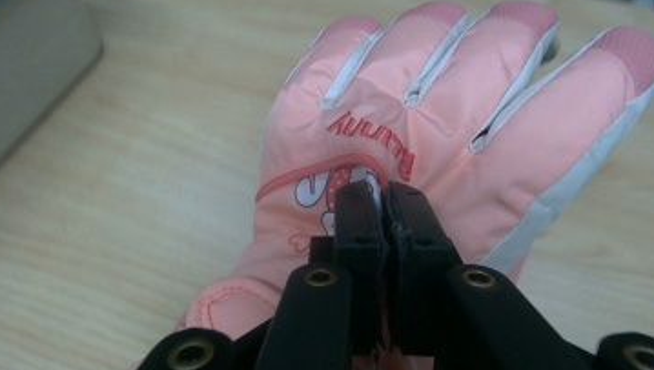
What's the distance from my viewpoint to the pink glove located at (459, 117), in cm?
13.0 cm
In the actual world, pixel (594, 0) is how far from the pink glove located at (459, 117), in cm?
31.5 cm
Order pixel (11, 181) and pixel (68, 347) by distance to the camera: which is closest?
pixel (68, 347)
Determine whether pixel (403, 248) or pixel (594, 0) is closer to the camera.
pixel (403, 248)
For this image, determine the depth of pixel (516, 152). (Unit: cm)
11.6 cm
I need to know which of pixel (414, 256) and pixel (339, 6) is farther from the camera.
pixel (339, 6)
